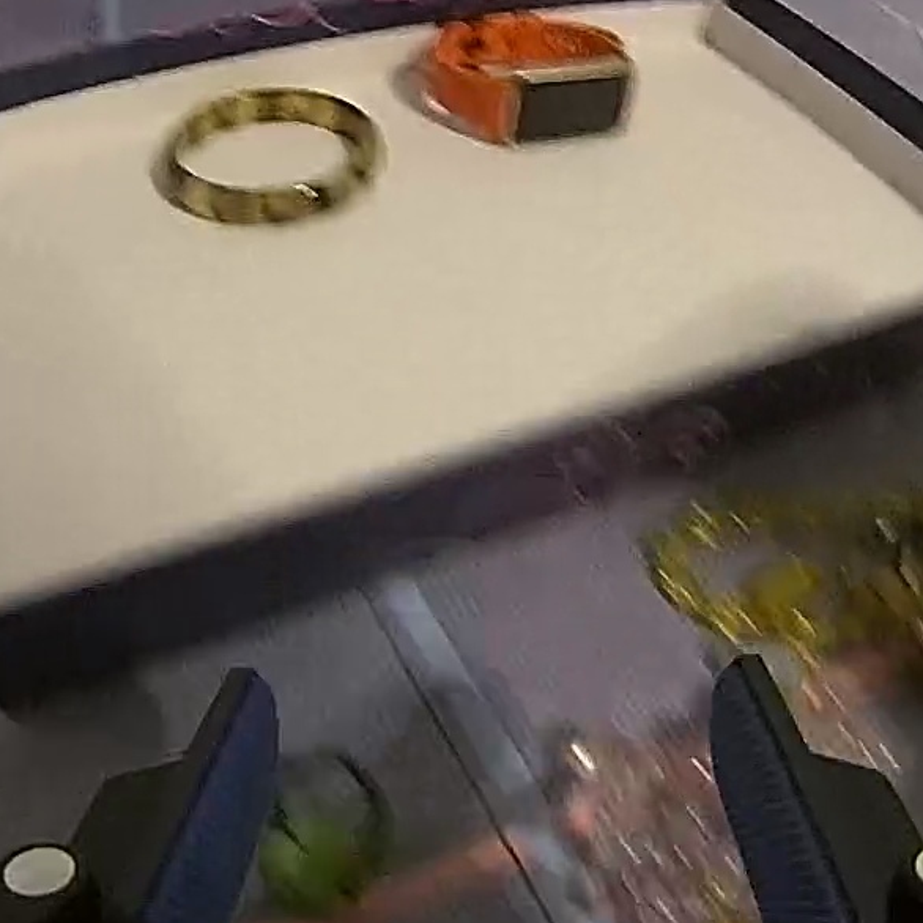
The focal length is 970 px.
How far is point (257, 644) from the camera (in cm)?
16.8
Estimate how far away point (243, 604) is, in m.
0.16
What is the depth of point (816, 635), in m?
0.18
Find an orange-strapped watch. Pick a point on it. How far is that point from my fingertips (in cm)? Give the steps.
Where the fingertips would meet: at (486, 697), depth ~ 13.1 cm
Orange-strapped watch: at (525, 79), depth ~ 26.7 cm
Ahead = object depth - fingertip depth = 26.7 - 13.1 = 13.6 cm
Right of the fingertips ~ 1.1 cm
Down from the fingertips ~ -14.2 cm
Distance = sqrt(ahead**2 + right**2 + down**2) = sqrt(13.6**2 + 1.1**2 + (-14.2)**2) = 19.7 cm
